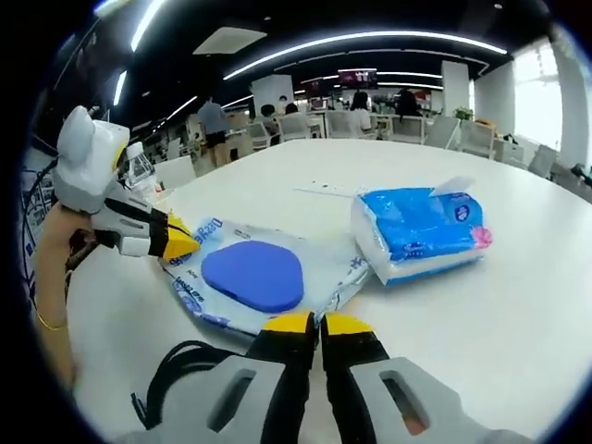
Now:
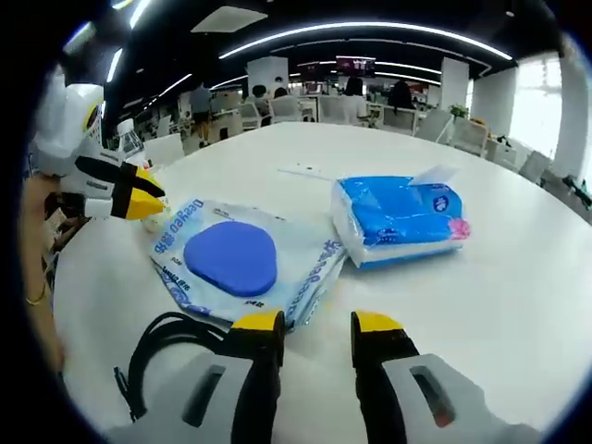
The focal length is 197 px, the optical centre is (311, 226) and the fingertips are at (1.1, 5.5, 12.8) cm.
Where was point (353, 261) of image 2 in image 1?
[379, 278]
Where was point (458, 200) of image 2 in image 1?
[478, 208]
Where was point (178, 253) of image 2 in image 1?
[195, 268]
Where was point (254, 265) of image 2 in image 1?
[280, 282]
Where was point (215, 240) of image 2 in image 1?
[237, 259]
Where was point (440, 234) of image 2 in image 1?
[464, 244]
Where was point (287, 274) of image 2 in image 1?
[314, 291]
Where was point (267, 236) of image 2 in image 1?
[293, 256]
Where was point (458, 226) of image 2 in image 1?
[480, 235]
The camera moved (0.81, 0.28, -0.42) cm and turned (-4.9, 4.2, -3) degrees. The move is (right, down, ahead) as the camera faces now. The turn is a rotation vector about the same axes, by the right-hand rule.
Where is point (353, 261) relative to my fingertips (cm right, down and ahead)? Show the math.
Match in image 1: (379, 278)
Lens distortion: small
With the camera's turn undone = (379, 278) rotated by (4.9, -4.2, 3) degrees = (360, 262)
Shift in x = 360 - 353 = 7 px, too small to triangulate
Depth by eye ≈ 16.9 cm
Right of the camera = (x - centre x) × depth / focal length = (353 - 311) × 16.9 / 197 = 3.6 cm
Down from the camera = (y - centre y) × depth / focal length = (261 - 226) × 16.9 / 197 = 3.0 cm
From the fingertips = (right, down, depth) - fingertips = (3.6, 3.0, 16.9) - (1.1, 5.5, 12.8) = (2.5, -2.5, 4.1) cm
Between the fingers? no
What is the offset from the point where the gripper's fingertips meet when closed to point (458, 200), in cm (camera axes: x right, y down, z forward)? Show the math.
Match in image 1: (478, 208)
Lens distortion: too large to triangulate
Depth by eye ≈ 16.9 cm
Right of the camera ≈ 16.0 cm
Down from the camera ≈ -2.9 cm
From the fingertips = (right, down, depth) - fingertips = (16.0, -2.9, 16.9) - (1.1, 5.5, 12.8) = (14.9, -8.4, 4.1) cm
Between the fingers? no
